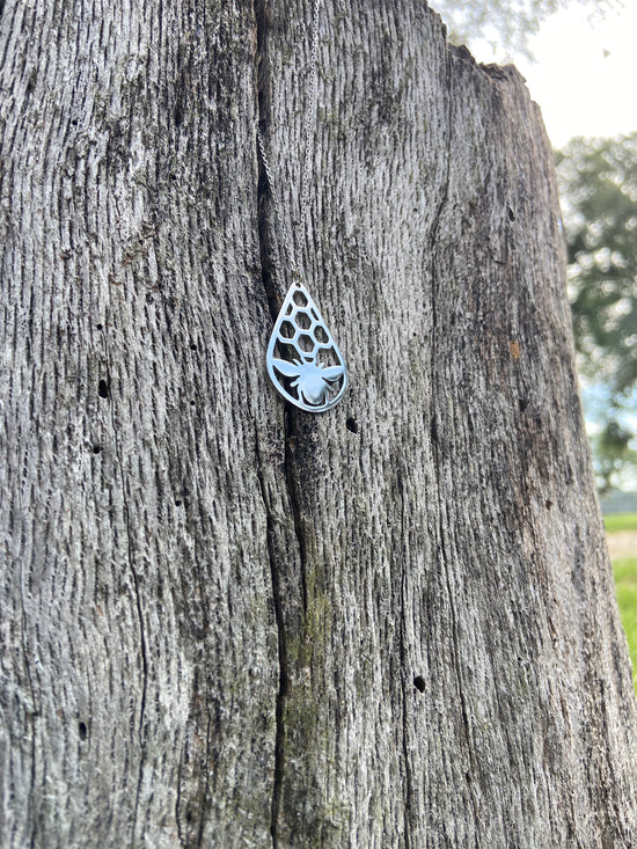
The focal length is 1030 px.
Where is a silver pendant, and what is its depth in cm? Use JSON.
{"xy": [305, 355], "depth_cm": 30.7}
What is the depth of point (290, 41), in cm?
32.5
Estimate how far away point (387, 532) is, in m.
0.311
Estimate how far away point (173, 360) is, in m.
0.294
